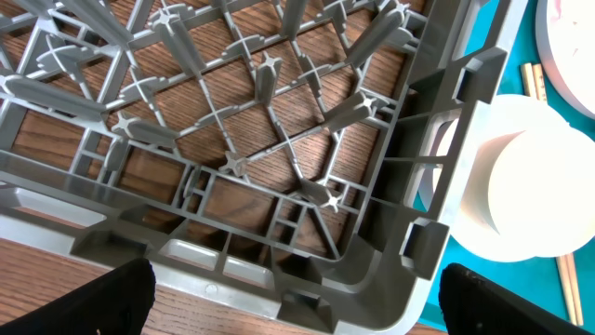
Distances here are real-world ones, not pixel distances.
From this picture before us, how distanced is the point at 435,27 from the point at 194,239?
0.24 meters

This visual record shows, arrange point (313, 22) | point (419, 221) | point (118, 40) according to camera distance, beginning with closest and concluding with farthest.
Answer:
1. point (419, 221)
2. point (118, 40)
3. point (313, 22)

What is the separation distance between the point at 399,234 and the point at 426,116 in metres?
0.08

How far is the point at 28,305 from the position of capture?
21.6cm

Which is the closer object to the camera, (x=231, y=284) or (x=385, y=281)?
(x=231, y=284)

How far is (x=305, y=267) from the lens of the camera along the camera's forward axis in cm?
23.3

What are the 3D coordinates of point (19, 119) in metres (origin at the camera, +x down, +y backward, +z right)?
(-0.034, -0.207, -0.194)

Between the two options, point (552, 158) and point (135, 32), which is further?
point (135, 32)

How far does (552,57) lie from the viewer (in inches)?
9.81

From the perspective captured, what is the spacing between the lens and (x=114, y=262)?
0.446 ft

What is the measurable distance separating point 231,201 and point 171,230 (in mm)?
49

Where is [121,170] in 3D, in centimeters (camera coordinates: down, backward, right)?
(0.2, -21.7, -12.8)

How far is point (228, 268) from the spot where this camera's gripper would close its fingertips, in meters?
0.08

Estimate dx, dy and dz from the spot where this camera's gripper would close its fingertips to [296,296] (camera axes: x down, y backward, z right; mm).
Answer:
(35, -68, 0)

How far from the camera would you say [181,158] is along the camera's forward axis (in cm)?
21.9

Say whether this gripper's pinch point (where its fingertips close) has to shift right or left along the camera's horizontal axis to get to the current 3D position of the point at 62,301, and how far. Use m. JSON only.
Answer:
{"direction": "left", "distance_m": 0.050}

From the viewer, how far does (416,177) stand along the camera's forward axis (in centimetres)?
18.7

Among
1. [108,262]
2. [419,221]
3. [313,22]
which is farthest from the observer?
[313,22]

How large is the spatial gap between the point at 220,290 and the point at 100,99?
158mm

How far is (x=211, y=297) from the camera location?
13.7cm

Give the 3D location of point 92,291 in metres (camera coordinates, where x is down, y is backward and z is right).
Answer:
(0.029, -0.069, -0.048)

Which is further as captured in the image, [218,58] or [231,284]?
[218,58]

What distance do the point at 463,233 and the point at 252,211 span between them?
15.1 centimetres

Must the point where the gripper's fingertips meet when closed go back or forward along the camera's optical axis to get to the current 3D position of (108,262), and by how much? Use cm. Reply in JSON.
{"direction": "forward", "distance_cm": 3.9}

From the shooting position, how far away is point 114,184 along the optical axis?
0.703 feet

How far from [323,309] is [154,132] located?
0.14 m

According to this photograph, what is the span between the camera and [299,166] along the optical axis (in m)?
0.24
